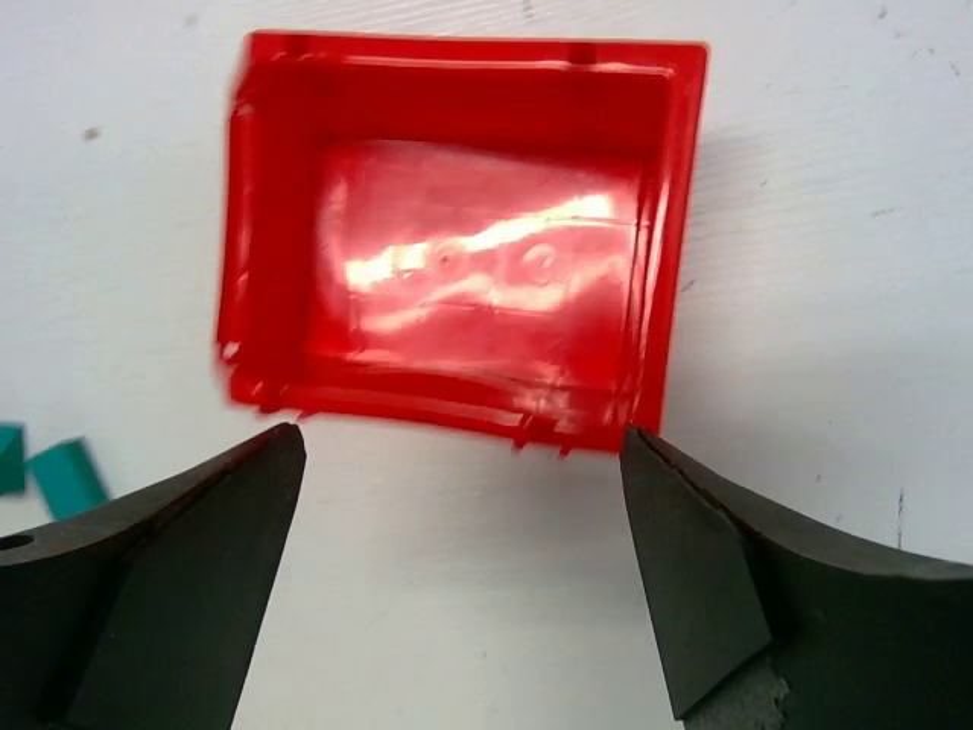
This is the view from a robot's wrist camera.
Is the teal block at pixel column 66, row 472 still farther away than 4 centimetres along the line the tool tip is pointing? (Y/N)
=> Y
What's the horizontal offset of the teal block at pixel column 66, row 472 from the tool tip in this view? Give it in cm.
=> Left: 20.4 centimetres
